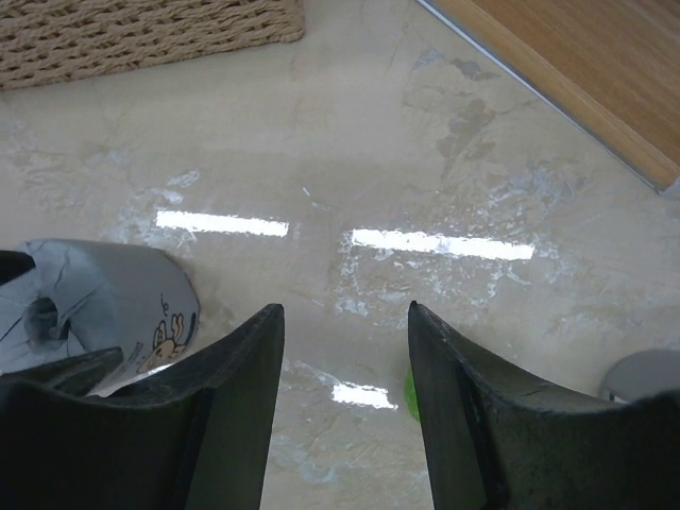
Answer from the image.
The basket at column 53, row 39 lies roughly 378 mm from the fingertips.
Projected onto the approach axis, the distance from the fingertips to the grey paper towel roll at column 88, row 296 comes to 71 mm.
The grey paper towel roll at column 88, row 296 is positioned to the gripper's left.
